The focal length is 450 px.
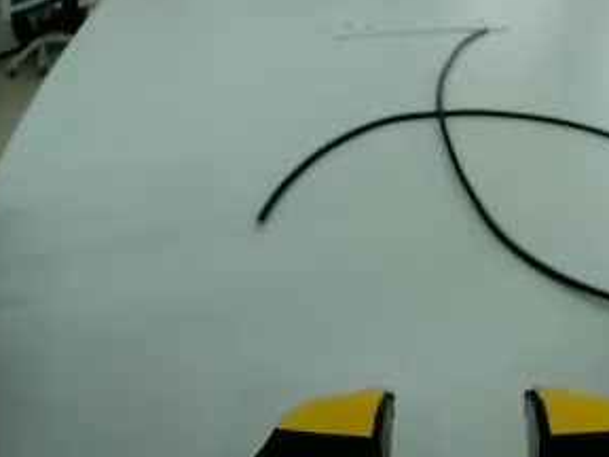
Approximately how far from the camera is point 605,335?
0.267 metres

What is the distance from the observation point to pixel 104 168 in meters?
0.436

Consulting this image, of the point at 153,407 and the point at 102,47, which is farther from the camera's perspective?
the point at 102,47

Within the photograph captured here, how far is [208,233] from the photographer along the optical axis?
0.368 m

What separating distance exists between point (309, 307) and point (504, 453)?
0.525 feet

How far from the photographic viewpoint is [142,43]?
707 mm

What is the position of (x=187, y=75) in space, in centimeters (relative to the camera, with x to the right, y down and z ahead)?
(-17.8, -20.7, 60.2)

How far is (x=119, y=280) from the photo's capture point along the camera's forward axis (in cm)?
32.9

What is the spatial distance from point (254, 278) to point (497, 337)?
7.07 inches

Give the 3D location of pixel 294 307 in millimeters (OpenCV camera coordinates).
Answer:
(-8, 55, 312)

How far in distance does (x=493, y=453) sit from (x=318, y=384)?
113mm

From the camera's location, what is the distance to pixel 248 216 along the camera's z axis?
0.382 metres

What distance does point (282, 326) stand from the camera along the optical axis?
30.0 centimetres

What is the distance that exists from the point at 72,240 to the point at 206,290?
0.143 m

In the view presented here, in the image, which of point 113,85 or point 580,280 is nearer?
point 580,280

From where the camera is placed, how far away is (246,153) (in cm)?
45.3

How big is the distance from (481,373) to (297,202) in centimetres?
21.3

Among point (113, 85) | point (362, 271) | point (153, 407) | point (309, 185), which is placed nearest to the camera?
point (153, 407)

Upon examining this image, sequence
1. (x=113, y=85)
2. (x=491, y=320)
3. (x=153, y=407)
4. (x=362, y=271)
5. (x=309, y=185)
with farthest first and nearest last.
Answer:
1. (x=113, y=85)
2. (x=309, y=185)
3. (x=362, y=271)
4. (x=491, y=320)
5. (x=153, y=407)

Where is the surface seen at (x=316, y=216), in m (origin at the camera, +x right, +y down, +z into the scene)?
(0.010, -0.010, 0.383)

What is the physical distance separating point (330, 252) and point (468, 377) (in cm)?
14.2

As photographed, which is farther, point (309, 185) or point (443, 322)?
point (309, 185)

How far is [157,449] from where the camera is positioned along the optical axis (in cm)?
23.4
